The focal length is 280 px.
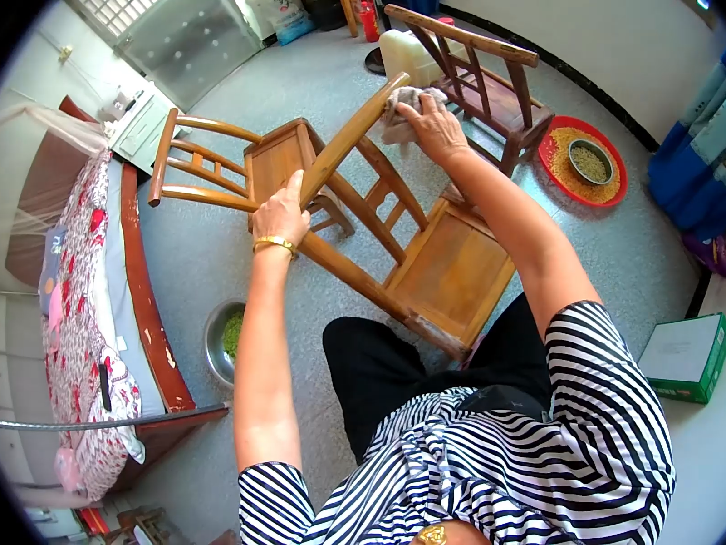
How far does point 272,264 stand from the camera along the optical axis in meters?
0.327

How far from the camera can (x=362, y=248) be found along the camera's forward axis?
991 millimetres

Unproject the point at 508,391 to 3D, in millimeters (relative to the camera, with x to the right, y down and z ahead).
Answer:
(250, 208, 405)

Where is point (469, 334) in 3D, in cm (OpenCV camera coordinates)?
(23.5, 13.8, 57.3)

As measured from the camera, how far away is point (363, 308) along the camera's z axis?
0.943 metres

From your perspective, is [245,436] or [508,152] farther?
[508,152]

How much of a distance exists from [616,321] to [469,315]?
0.689 metres

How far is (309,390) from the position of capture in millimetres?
922

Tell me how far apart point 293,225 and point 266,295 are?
0.101m

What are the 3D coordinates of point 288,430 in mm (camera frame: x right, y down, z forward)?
(-83, 167, 256)

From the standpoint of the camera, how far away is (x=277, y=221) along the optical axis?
34.9cm

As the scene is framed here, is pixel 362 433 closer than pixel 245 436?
No

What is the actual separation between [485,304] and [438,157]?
1.170ft

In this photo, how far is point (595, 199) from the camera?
796mm

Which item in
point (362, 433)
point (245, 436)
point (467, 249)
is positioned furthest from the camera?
point (467, 249)

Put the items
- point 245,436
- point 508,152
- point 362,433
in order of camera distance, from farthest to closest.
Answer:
1. point 508,152
2. point 362,433
3. point 245,436

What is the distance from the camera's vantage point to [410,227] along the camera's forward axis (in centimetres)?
97.7

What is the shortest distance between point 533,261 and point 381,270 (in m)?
0.707

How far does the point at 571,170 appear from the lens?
0.829 metres

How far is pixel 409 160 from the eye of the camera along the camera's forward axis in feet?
3.395

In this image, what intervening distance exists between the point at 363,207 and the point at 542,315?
33.6 centimetres

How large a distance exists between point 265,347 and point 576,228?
42.06 inches

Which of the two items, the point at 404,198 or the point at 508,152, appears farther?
the point at 508,152
